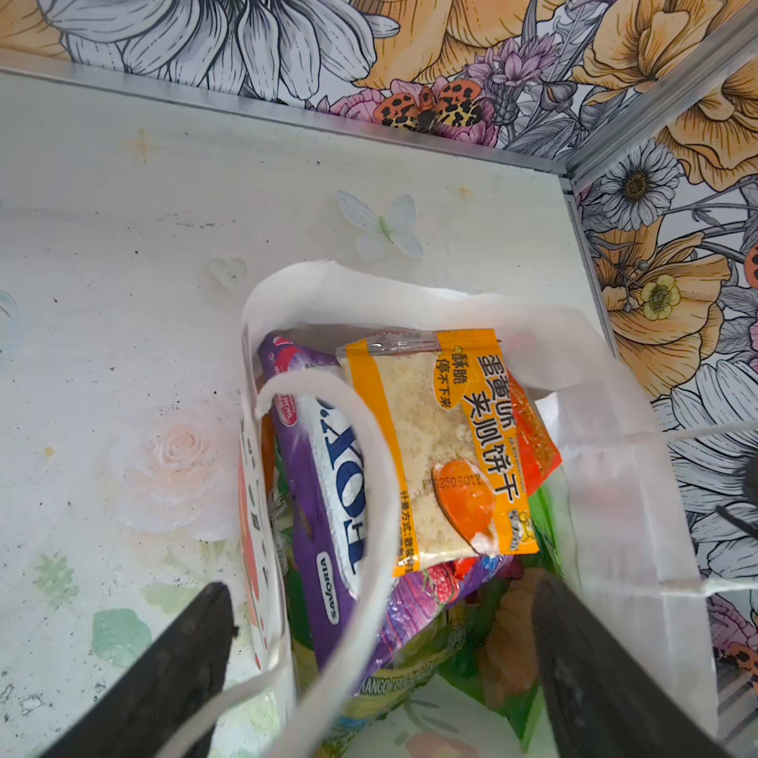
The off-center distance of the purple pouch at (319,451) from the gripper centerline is 26 mm left.
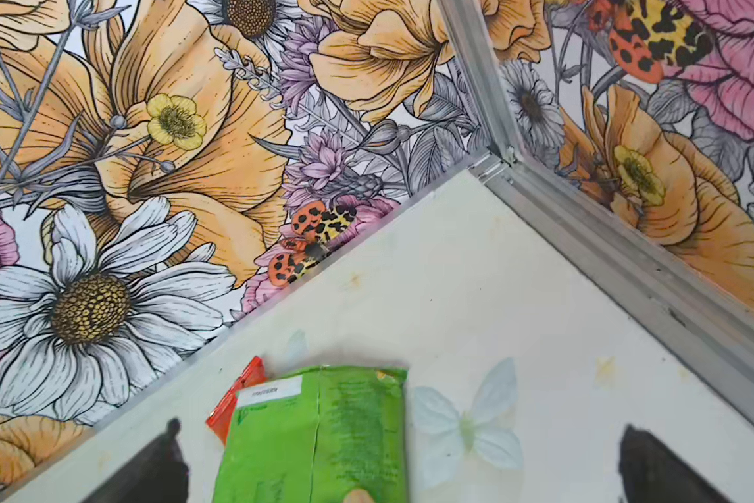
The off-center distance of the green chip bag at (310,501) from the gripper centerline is 67 mm left.
